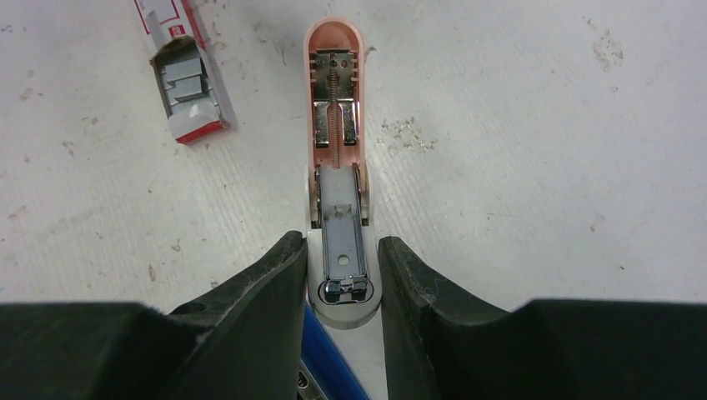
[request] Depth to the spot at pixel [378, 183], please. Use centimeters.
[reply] 23.6
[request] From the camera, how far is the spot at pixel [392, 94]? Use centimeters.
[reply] 24.5
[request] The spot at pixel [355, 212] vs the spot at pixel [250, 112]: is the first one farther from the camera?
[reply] No
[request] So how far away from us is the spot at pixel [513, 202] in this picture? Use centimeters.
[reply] 22.6
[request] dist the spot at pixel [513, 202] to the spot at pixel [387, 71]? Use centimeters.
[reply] 12.0
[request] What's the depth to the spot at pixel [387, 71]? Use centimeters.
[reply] 24.8
